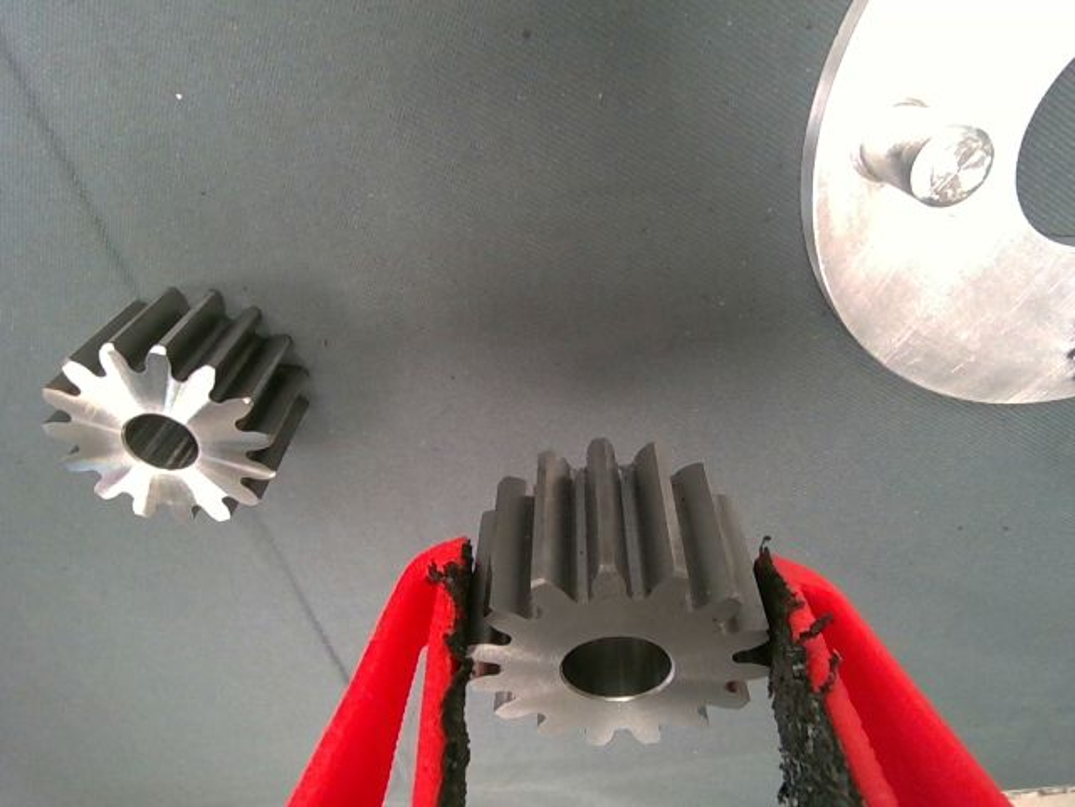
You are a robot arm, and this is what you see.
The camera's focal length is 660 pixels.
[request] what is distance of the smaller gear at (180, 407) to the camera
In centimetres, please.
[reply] Around 14.3cm.
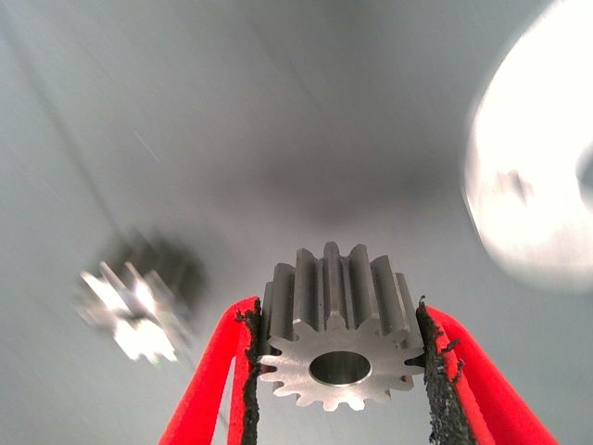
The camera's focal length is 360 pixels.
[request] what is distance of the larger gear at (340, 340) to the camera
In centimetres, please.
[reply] Around 8.2cm.
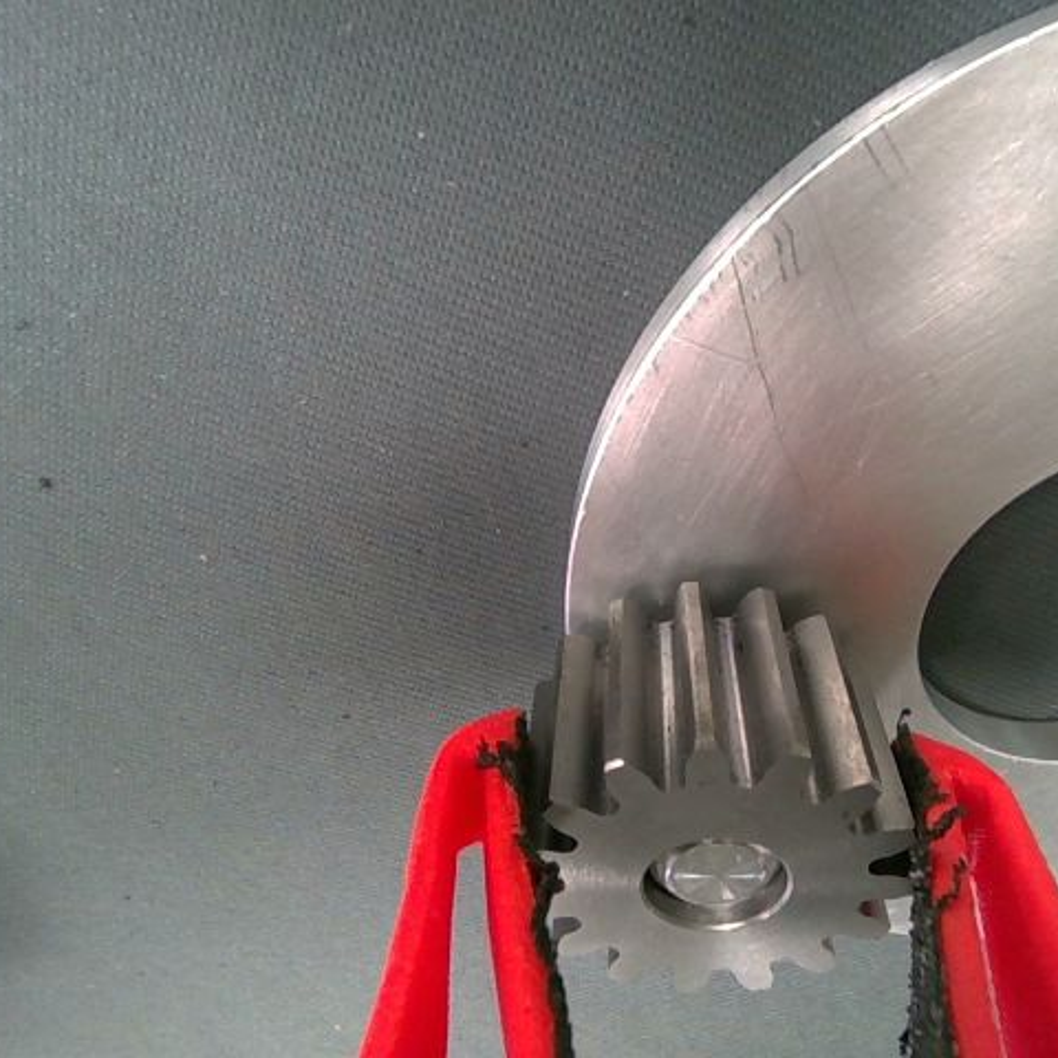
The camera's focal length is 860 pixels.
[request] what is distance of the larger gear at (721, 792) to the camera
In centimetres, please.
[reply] Around 8.2cm.
